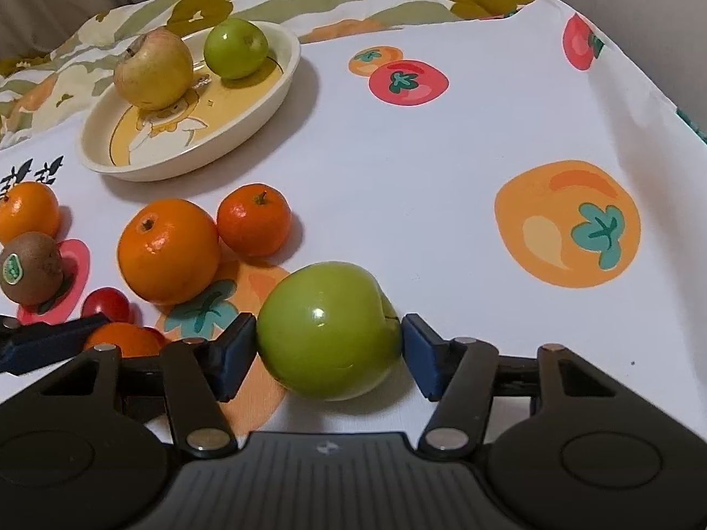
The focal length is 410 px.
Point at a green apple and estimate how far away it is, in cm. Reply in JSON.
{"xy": [327, 326], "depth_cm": 11.9}
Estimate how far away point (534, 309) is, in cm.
16.9
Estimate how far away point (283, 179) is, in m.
0.255
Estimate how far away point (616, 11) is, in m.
0.640
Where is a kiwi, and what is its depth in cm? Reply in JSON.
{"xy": [28, 265], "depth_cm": 21.4}
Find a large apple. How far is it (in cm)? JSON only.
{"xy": [155, 71], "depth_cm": 29.1}
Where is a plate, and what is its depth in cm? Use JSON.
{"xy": [128, 142], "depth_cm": 31.6}
